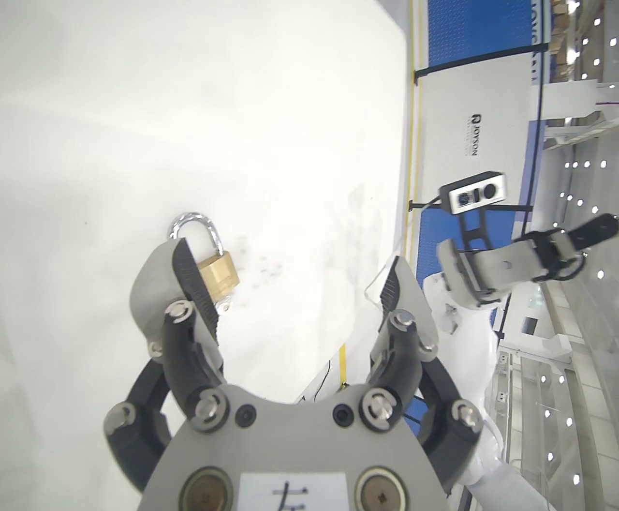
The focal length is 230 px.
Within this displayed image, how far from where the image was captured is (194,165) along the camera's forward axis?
17.1cm

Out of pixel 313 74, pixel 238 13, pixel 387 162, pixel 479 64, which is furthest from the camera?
pixel 479 64

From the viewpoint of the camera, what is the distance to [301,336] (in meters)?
0.332

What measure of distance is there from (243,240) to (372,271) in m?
0.379

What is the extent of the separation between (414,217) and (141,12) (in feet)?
10.324

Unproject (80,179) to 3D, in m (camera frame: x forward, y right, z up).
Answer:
(0.122, -0.123, 0.043)

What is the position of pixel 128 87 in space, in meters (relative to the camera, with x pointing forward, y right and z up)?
(0.130, -0.104, 0.101)

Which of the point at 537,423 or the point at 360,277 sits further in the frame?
the point at 537,423

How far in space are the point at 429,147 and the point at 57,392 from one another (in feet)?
10.477

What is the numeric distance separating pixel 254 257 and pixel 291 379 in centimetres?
20.9

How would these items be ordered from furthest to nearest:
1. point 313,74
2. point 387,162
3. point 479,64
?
point 479,64 > point 387,162 > point 313,74

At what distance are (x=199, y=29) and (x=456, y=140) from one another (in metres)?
2.987

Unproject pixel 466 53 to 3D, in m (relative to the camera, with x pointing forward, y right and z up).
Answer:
(2.030, 1.593, 1.942)

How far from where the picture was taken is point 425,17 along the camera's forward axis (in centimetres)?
208.5

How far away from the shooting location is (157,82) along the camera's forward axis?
0.464ft

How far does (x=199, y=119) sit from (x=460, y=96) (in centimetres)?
303.7

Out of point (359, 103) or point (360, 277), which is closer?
point (359, 103)

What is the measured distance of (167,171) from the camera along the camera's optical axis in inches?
6.19

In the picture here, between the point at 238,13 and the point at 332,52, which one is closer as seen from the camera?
the point at 238,13

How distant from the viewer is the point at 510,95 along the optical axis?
194.8cm

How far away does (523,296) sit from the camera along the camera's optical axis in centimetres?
330.6

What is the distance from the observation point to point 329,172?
31.0 cm

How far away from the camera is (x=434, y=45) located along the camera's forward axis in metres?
2.157
